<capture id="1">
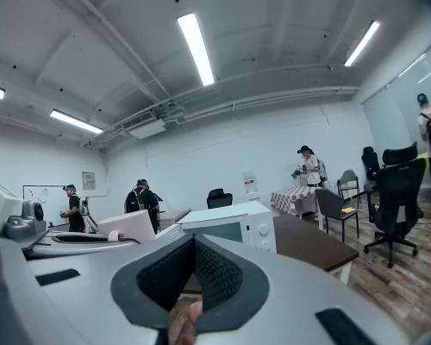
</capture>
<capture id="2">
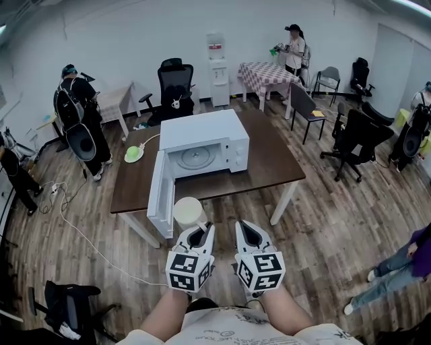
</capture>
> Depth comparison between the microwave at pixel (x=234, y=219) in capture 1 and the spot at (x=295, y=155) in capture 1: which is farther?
spot at (x=295, y=155) in capture 1
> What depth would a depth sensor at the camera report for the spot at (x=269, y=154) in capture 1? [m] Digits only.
2.89
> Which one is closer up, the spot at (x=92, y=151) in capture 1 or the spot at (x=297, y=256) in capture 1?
spot at (x=297, y=256) in capture 1
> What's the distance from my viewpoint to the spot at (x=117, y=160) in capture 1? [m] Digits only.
3.43
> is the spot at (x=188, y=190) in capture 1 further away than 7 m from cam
no
